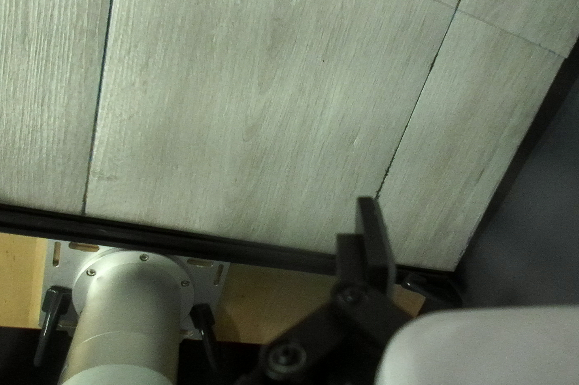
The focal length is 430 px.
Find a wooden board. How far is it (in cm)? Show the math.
Location: (494, 71)
Edge pixels: (409, 264), (510, 34)
Apparent span = √((510 - 409)² + (264 - 34)²) = 251 px
Real span ≈ 29.4 cm
Depth = focal length × real span / apparent span = 430 × 29.4 / 251 = 50.4 cm
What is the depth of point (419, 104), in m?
0.460
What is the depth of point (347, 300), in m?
0.106
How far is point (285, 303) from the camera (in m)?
0.544
